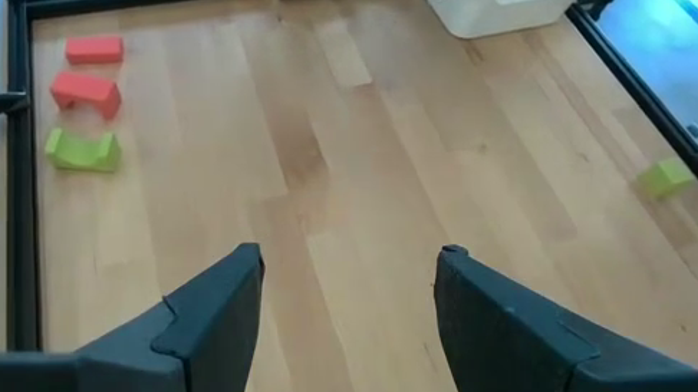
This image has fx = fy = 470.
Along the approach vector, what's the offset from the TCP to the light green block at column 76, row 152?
~354 mm

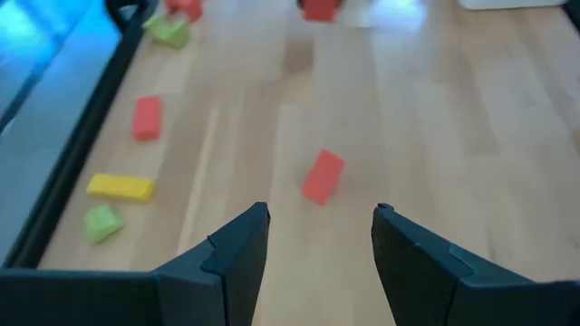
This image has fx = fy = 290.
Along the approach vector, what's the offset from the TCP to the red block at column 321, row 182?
~210 mm

